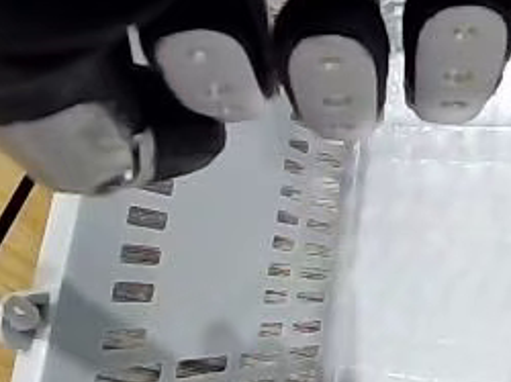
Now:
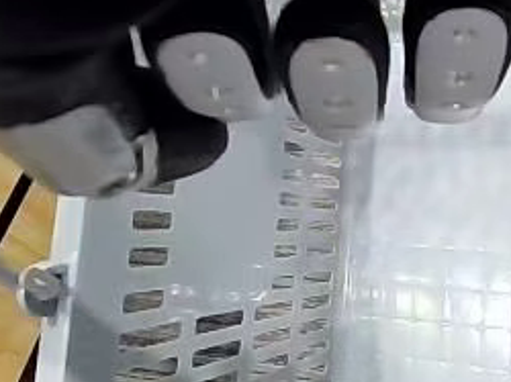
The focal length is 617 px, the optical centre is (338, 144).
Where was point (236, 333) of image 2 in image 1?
out of view
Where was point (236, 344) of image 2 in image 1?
out of view
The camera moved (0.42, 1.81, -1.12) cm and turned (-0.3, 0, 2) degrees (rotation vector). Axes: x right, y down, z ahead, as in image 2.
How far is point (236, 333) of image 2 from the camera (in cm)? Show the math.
Same point in image 1: out of view, so can't triangulate
Estimated depth ~ 28.9 cm
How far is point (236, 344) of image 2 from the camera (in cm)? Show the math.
Same point in image 1: out of view, so can't triangulate
Estimated depth ~ 28.9 cm
